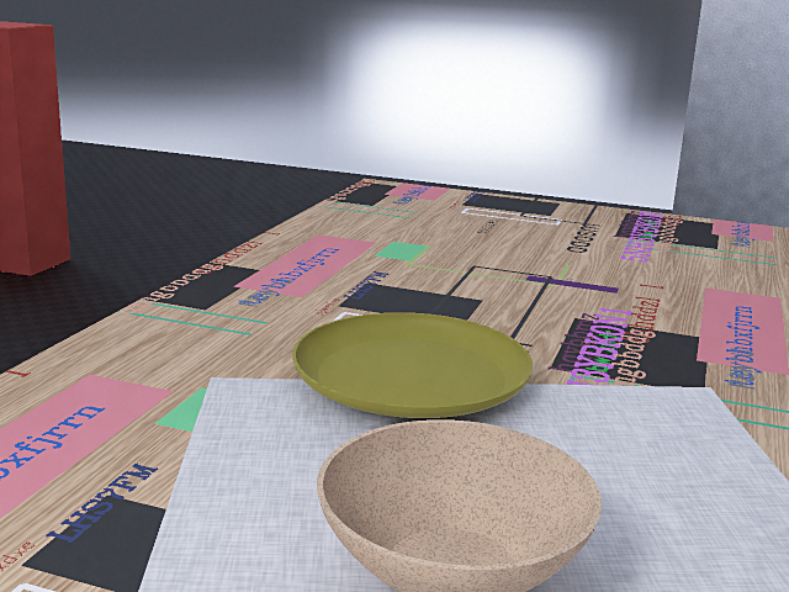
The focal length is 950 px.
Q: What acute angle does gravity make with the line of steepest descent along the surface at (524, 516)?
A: Roughly 42°
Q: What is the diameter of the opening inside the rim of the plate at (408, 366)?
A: Roughly 0.163 metres
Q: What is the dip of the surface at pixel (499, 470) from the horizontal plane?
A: Roughly 55°
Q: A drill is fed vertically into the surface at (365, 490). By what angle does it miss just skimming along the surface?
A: Roughly 38°
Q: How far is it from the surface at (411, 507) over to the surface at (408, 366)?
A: Roughly 0.202 metres
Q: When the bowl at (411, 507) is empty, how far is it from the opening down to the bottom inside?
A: Roughly 0.044 metres
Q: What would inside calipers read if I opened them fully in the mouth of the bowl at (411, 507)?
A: Roughly 0.126 metres
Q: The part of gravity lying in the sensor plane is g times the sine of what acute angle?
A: Roughly 71°
